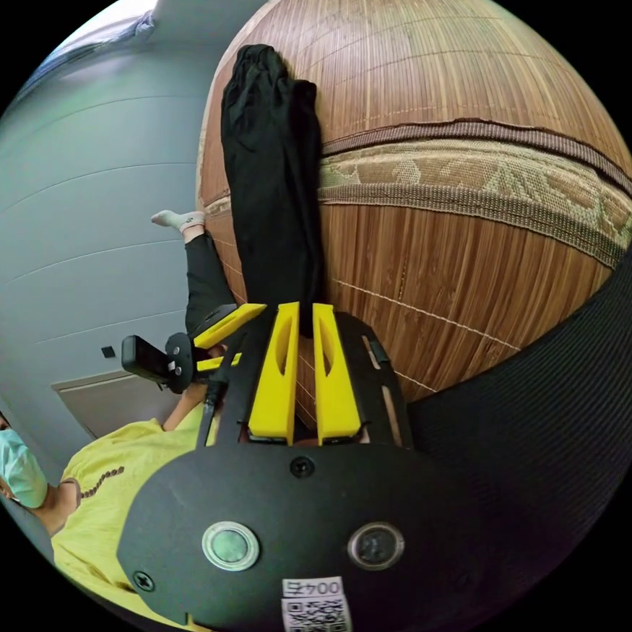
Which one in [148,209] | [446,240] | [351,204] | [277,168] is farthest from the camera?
[148,209]

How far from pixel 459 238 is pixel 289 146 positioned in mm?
162

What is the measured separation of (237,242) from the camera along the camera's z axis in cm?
31.2

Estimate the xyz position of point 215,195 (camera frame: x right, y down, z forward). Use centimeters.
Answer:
(-27.4, -33.2, 45.2)

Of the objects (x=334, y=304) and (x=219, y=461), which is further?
(x=334, y=304)

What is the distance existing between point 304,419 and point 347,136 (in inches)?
14.74

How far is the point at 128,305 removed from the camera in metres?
0.99

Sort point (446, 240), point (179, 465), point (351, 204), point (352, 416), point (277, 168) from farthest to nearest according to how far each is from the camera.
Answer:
1. point (277, 168)
2. point (351, 204)
3. point (446, 240)
4. point (352, 416)
5. point (179, 465)

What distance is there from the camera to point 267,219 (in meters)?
0.21

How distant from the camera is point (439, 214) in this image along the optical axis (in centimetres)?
9.4

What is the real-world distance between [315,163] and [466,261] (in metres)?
0.14

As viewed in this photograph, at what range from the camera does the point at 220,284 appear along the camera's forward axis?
0.48 metres

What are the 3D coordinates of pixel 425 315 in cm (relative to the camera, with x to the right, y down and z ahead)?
(7.1, 0.0, 12.1)

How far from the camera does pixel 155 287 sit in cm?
107.6

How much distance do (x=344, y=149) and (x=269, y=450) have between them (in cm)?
19.7

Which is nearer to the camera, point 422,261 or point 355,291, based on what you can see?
point 422,261

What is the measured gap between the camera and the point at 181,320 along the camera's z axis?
129.0 cm

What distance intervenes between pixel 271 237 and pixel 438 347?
201 mm

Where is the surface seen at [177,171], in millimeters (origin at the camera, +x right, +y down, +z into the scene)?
(-832, -876, 849)

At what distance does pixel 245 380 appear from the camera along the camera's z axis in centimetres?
7.3

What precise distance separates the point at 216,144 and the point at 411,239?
2.093 ft

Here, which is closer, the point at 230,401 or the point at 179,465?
the point at 179,465

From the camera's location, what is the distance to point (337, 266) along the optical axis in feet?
0.54
